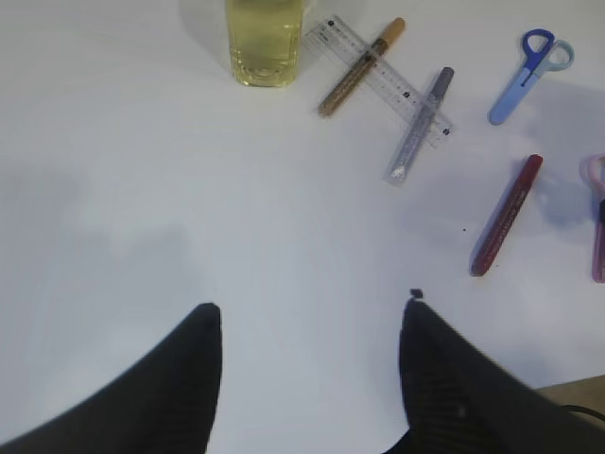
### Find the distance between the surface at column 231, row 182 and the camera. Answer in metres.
0.406 meters

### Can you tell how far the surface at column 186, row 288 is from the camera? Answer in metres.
0.379 meters

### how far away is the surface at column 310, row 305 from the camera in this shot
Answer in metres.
0.383 meters

